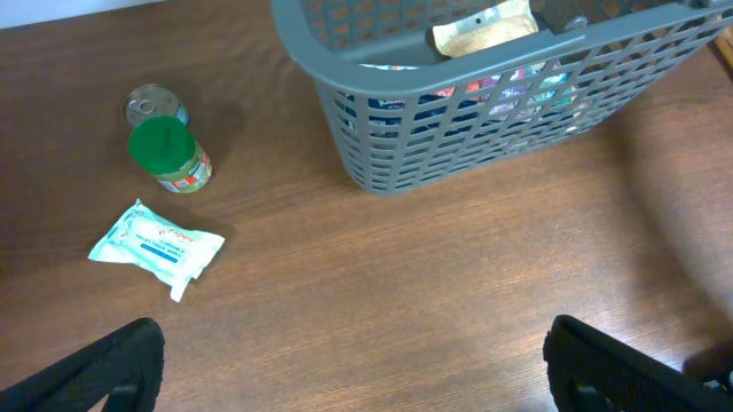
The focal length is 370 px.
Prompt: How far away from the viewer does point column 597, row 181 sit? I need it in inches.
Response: 19.6

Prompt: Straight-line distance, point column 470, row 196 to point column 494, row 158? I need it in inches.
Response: 2.2

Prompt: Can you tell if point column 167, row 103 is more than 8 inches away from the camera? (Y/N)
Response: Y

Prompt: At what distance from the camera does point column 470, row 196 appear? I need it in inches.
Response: 19.1

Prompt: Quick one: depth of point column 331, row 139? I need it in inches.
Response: 20.3

